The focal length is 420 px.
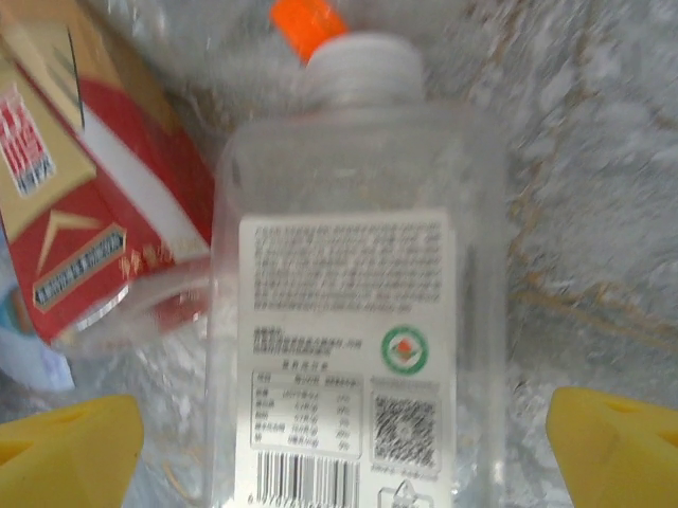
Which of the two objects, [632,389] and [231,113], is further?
[231,113]

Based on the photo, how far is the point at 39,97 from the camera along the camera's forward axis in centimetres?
13.3

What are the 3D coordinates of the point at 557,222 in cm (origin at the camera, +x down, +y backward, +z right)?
(-1.1, -14.6, 7.7)

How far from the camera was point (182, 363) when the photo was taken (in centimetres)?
18.4

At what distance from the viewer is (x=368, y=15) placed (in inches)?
6.76

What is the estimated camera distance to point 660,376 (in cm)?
13.4

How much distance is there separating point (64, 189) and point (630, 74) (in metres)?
0.192

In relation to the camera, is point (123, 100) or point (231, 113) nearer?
point (123, 100)

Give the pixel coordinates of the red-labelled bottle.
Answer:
[344, 275]

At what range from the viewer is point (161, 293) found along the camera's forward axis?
0.134 metres

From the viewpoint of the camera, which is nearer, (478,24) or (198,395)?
(478,24)

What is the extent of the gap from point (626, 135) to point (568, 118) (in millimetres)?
20

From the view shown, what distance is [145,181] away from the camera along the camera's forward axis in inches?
5.21

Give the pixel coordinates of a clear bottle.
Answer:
(355, 212)

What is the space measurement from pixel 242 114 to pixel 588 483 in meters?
0.176

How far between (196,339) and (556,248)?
15.0 centimetres

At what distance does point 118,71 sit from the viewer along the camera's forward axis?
0.154 meters

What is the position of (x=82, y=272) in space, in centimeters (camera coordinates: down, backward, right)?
(0.5, -12.1, -7.6)

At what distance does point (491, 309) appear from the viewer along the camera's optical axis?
0.493 feet
